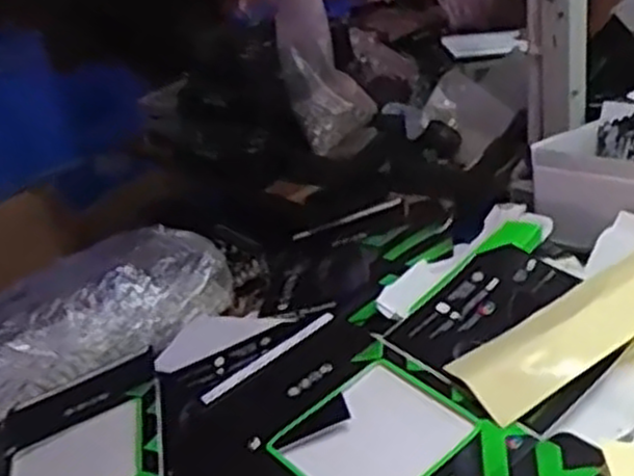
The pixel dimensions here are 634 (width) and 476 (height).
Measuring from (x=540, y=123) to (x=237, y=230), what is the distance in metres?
0.487

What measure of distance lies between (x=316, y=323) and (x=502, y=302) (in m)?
0.174

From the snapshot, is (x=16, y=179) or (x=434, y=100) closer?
(x=434, y=100)

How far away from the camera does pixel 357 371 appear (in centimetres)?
70.5

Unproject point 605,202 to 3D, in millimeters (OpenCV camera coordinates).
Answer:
(295, -37, 823)

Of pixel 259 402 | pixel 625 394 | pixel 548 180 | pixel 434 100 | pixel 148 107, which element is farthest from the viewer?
pixel 148 107

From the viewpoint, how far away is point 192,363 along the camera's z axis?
815 millimetres

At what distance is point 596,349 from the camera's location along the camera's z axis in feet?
2.089

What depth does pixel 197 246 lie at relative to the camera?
956 mm

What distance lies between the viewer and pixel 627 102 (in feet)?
3.140

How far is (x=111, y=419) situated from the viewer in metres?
0.769

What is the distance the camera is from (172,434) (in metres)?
0.718

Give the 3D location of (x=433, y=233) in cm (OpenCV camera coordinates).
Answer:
(13.2, -0.5, 92.6)

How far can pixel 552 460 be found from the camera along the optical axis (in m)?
0.579

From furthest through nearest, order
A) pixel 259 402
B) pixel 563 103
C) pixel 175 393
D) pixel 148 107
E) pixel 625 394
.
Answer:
pixel 148 107 → pixel 563 103 → pixel 175 393 → pixel 259 402 → pixel 625 394

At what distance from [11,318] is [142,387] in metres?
0.160

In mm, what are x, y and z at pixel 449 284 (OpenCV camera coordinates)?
(124, 43, 761)

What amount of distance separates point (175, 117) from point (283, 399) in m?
0.705

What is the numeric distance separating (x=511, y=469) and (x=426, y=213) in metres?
0.444

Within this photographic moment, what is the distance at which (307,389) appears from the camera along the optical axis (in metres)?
0.699

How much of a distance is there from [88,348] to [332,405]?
32.6cm

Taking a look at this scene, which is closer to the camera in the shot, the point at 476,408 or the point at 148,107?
the point at 476,408

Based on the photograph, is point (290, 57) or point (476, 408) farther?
point (290, 57)
